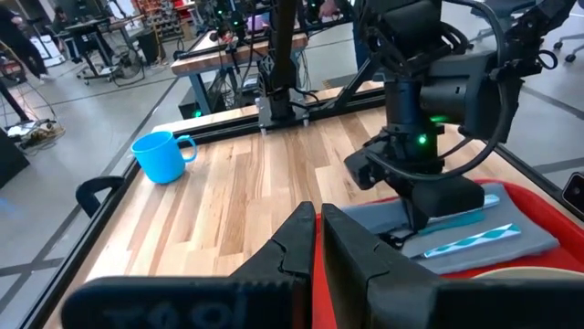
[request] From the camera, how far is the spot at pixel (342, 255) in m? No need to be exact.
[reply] 0.07 metres
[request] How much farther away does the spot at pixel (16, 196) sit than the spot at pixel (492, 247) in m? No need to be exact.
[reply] 2.18 metres
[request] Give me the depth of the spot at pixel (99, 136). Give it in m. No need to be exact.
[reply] 3.32 metres
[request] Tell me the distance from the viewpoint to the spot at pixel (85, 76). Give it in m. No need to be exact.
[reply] 5.29 metres
